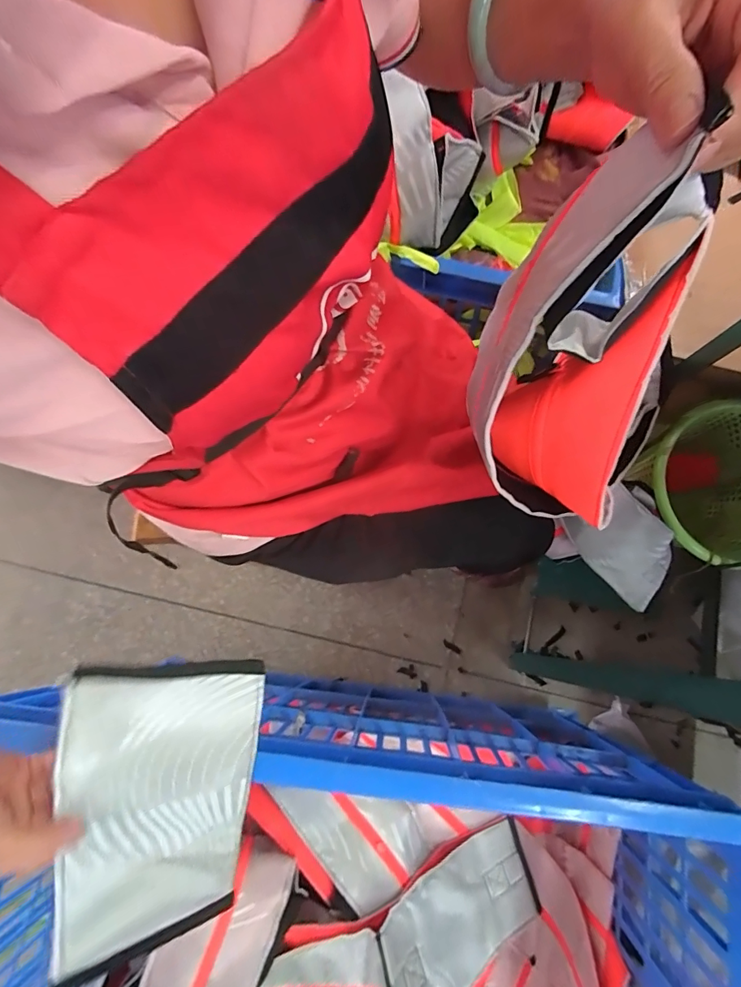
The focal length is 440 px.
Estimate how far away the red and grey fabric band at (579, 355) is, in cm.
31.2
